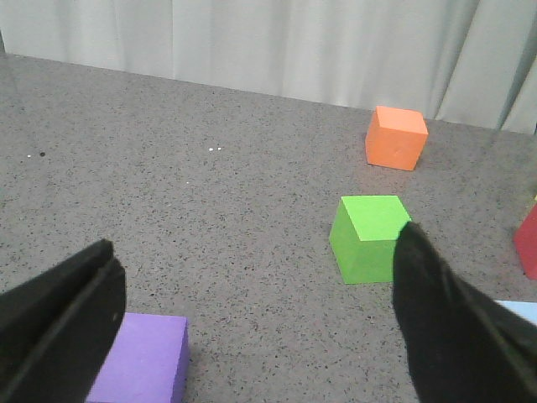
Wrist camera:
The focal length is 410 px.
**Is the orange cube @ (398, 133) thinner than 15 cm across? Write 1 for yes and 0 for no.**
1

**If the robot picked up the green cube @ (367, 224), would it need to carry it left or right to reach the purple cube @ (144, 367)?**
left

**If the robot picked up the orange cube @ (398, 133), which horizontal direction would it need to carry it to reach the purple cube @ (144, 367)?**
left

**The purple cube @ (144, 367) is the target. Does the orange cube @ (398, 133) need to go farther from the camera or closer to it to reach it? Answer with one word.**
closer

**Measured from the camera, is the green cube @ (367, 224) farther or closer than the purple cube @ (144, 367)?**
farther

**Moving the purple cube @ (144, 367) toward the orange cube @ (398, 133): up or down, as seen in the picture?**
up

